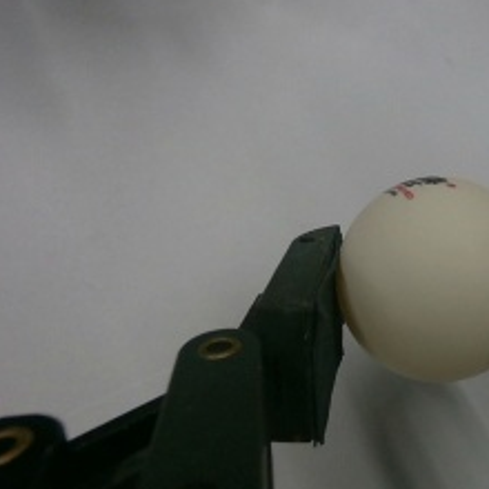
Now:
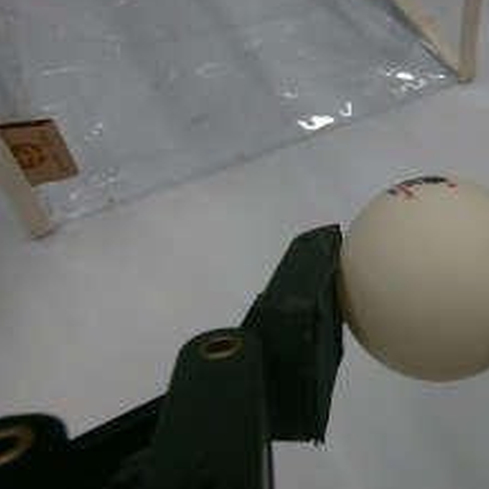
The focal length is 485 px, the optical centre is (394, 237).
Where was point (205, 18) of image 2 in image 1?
out of view
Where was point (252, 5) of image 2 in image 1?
out of view
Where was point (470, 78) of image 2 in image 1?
out of view
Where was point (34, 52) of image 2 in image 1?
out of view
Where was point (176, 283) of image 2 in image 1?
[375, 36]
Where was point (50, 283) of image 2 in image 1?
[243, 25]
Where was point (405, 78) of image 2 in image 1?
out of view
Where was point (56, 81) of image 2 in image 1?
out of view
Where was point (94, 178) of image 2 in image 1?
out of view
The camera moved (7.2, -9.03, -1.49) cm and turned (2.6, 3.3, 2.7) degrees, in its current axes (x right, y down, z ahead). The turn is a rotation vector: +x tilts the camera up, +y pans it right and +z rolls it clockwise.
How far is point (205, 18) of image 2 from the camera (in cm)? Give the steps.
Same point in image 1: out of view, so can't triangulate
Depth ≈ 30.6 cm
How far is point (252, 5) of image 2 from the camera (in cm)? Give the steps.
Same point in image 1: out of view, so can't triangulate
Depth ≈ 32.0 cm
